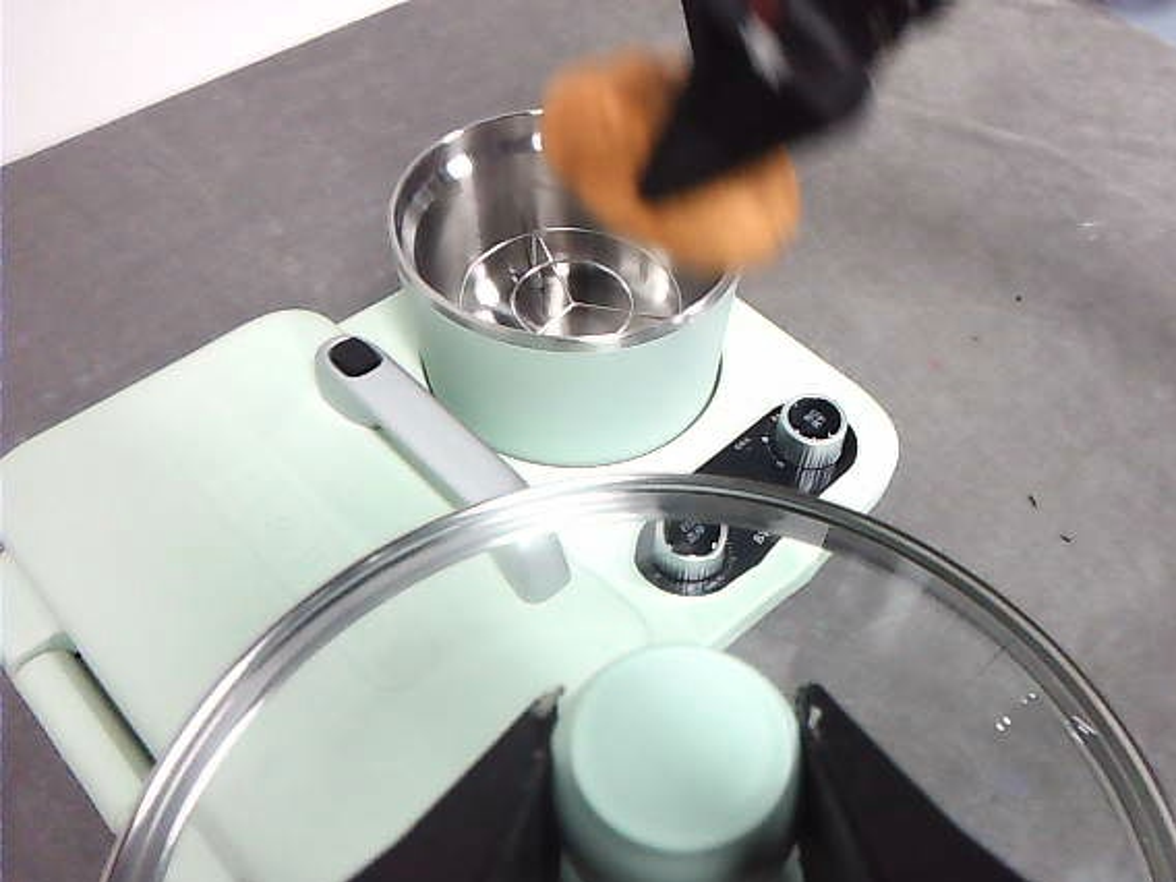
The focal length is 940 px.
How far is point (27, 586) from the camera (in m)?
0.369
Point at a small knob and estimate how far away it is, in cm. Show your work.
Pixel: (812, 423)
Edges: (775, 432), (845, 432)
Span in the image = 845 - 775 = 70 px
Physical span: about 3.3 cm
Distance from the camera = focal length * physical span / span in the image = 940 * 3.3 / 70 = 44.3 cm
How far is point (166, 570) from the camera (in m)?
0.367
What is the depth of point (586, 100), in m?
0.364
